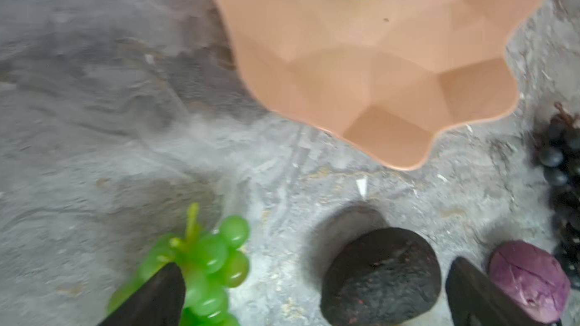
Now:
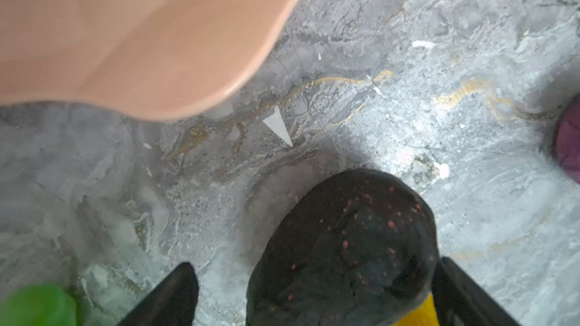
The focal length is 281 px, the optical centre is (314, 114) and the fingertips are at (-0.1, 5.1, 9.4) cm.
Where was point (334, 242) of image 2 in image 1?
[401, 257]
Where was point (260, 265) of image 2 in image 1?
[336, 262]
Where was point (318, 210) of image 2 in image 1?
[389, 240]
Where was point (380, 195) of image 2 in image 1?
[423, 244]
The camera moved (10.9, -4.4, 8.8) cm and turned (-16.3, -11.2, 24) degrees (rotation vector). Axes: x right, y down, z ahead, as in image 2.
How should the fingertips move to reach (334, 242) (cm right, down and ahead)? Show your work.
Match in image 1: (401, 257)
Lens distortion: small
With the camera's turn undone = (401, 257) rotated by (16.3, 11.2, -24) degrees = (492, 120)
Parallax in x = 492 - 334 = 158 px
Pixels from centre = 492 - 314 = 178 px
Depth = (focal length * move right - pixels from centre * move ahead) / parallax = (281 * 10.9 - 178 * 8.8) / 158 = (3062.9 - 1566.4) / 158 = 1496.5 / 158 = 9.5 cm
Right of the camera: about 0.7 cm
Down from the camera: about 4.0 cm
Offset = (right, down, depth) - fingertips = (0.7, 4.0, 9.5) - (-0.1, 5.1, 9.4) = (0.8, -1.1, 0.1) cm
Between the fingers? yes
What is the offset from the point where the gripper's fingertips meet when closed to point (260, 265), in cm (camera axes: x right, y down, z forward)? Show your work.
Match in image 1: (336, 262)
Lens distortion: small
With the camera's turn undone = (336, 262) rotated by (16.3, 11.2, -24) degrees = (428, 147)
Parallax in x = 428 - 260 = 168 px
Pixels from centre = 428 - 314 = 114 px
Depth = (focal length * move right - pixels from centre * move ahead) / parallax = (281 * 10.9 - 114 * 8.8) / 168 = (3062.9 - 1003.2) / 168 = 2059.7 / 168 = 12.3 cm
Right of the camera: about -2.4 cm
Down from the camera: about 6.1 cm
Offset = (right, down, depth) - fingertips = (-2.4, 6.1, 12.3) - (-0.1, 5.1, 9.4) = (-2.3, 1.0, 2.9) cm
Between the fingers? no
